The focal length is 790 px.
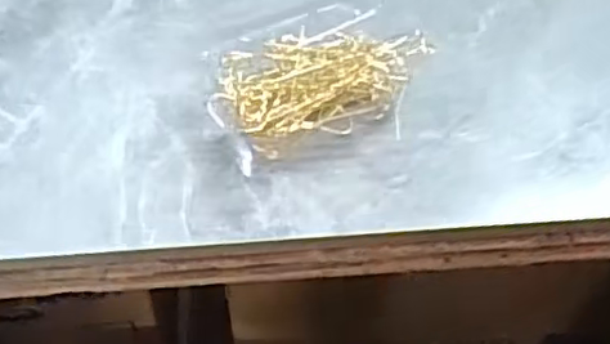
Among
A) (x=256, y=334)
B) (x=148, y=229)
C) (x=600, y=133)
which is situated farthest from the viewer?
(x=256, y=334)

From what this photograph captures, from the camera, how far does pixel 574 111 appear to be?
0.346 metres

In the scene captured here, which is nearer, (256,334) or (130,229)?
(130,229)

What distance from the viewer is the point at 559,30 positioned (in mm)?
380

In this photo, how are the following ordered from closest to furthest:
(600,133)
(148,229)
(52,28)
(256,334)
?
1. (148,229)
2. (600,133)
3. (52,28)
4. (256,334)

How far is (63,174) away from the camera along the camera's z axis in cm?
32.6

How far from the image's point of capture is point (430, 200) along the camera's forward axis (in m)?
0.318

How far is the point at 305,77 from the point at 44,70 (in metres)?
0.125

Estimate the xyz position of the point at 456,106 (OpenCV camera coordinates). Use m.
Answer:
(0.067, -0.029, 0.348)

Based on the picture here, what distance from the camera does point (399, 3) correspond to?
0.393m

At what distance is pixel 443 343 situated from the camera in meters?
0.915

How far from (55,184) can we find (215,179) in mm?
65

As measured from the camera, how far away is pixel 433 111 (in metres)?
0.345

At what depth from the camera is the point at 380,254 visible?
1.031 ft

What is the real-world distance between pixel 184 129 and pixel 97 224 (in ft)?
0.188

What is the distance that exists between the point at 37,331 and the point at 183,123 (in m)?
0.634

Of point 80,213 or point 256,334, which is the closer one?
point 80,213

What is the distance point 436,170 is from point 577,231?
0.197 feet

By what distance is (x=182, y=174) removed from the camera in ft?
1.065

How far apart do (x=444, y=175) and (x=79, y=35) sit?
0.186m

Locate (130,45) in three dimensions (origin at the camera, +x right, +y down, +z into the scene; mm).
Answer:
(-82, -60, 372)

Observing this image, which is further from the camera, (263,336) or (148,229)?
(263,336)

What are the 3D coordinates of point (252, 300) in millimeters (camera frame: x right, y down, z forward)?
(-56, 138, 844)
